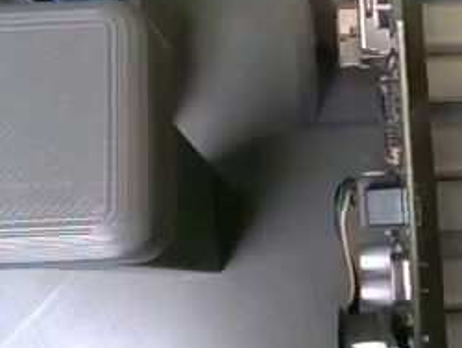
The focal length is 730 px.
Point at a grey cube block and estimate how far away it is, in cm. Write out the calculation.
Position in the image: (12, 137)
Edge pixels: (29, 6), (34, 265)
Size in pixels = √((34 − 29)² + (265 − 6)²) = 259 px
Real size ≈ 2.8 cm
Depth = focal length × real size ÷ size in pixels = 730 × 2.8 ÷ 259 = 7.9 cm
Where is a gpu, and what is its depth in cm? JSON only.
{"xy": [413, 193], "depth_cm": 13.8}
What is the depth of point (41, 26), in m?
0.077
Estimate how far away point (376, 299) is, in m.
0.143
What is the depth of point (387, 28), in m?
0.145
